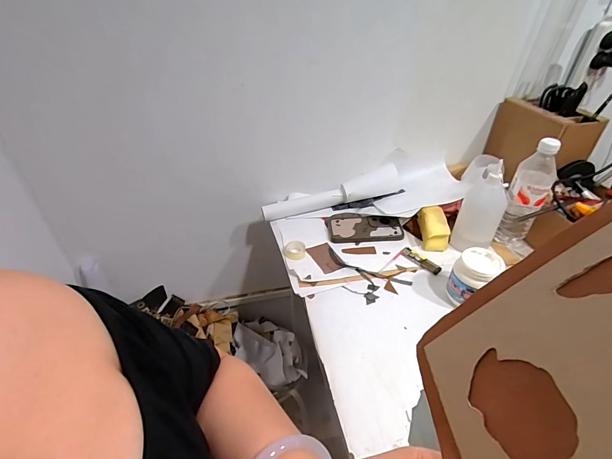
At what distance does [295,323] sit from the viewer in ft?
3.685

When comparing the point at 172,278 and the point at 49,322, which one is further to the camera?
the point at 172,278

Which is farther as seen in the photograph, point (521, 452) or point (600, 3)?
point (600, 3)

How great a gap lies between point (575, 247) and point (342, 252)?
0.543m

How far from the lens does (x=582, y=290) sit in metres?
0.168

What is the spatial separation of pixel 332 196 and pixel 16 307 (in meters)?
0.669

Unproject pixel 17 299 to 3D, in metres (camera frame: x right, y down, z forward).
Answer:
(-0.181, 0.044, 0.209)

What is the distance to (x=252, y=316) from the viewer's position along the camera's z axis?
43.31 inches

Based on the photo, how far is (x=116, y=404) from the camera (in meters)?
0.221

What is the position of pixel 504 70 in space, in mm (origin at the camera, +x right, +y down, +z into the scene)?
(479, -383, 804)

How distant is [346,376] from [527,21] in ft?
2.678

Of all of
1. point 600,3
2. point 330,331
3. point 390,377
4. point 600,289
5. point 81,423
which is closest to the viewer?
point 600,289

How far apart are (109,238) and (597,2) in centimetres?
122.9

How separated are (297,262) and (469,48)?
0.603 metres

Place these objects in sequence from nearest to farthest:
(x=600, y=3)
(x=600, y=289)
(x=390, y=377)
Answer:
(x=600, y=289) < (x=390, y=377) < (x=600, y=3)

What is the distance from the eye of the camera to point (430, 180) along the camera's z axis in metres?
0.852

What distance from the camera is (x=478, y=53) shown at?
2.476 feet

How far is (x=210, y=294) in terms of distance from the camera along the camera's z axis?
101.2 centimetres

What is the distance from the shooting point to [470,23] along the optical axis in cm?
68.2

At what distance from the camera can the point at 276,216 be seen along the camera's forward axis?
817mm

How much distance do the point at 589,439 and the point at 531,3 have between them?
2.799ft

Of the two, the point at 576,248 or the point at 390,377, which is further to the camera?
the point at 390,377

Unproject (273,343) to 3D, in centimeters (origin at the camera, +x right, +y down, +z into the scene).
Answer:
(-10.2, 35.5, 103.9)
